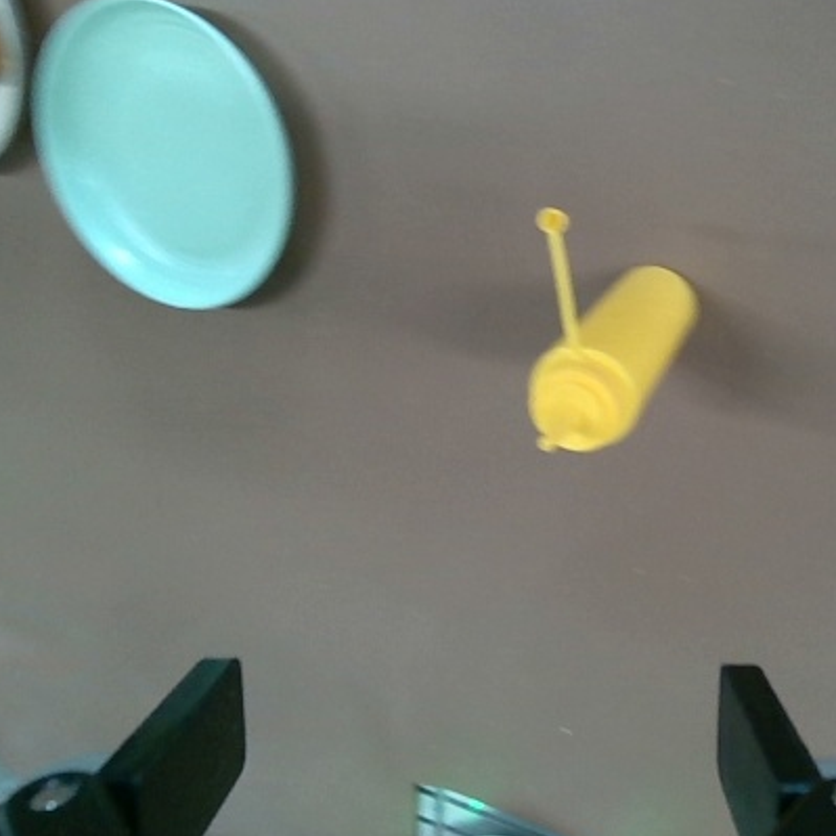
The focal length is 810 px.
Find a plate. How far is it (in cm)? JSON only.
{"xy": [162, 143], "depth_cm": 54.1}
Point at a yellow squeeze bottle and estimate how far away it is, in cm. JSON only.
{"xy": [589, 388], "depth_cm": 33.5}
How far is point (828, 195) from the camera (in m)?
0.41
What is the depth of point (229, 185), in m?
0.53
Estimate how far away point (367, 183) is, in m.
0.50
